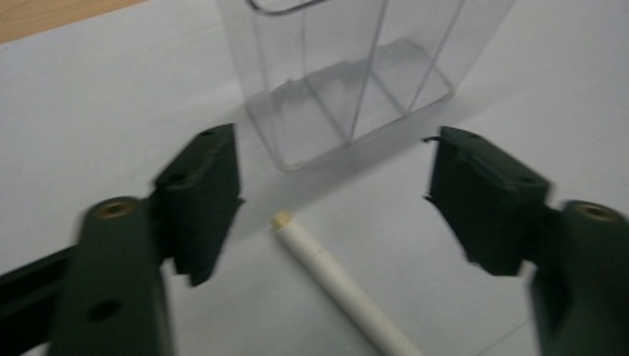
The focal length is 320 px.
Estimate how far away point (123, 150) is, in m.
0.184
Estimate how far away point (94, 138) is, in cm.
18.7
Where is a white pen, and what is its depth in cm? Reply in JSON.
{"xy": [337, 285], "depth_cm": 15.3}
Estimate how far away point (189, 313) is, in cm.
15.0
